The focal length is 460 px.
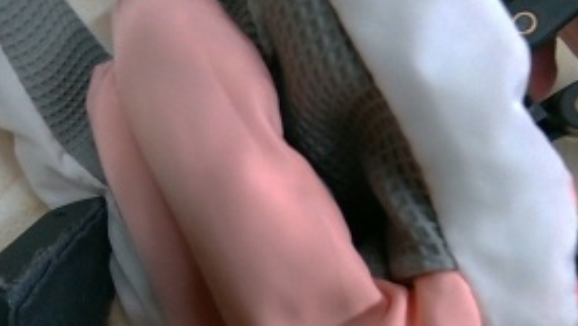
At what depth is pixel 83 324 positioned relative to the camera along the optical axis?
7.4cm

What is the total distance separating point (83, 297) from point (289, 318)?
3.7cm

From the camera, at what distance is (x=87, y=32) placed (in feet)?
0.298

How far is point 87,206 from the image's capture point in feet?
0.260

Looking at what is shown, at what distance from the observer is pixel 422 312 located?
6.1 centimetres

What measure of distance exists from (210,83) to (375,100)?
0.88 inches

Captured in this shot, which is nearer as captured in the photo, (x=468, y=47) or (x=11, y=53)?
(x=468, y=47)

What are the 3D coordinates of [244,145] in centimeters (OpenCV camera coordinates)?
(-0.6, -0.2, 6.2)

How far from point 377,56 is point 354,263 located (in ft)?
0.089

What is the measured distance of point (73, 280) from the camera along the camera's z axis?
69 mm

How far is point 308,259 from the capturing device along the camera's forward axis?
0.200ft

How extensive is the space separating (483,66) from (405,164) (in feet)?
0.049

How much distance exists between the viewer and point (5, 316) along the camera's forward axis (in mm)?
54

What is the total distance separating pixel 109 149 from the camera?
0.074 m

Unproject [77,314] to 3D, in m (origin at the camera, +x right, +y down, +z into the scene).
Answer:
(-0.035, 0.025, 0.072)

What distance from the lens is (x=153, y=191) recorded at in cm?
7.1

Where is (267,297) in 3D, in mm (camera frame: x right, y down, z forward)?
(-3, 18, 61)

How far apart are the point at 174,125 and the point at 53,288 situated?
0.030 metres
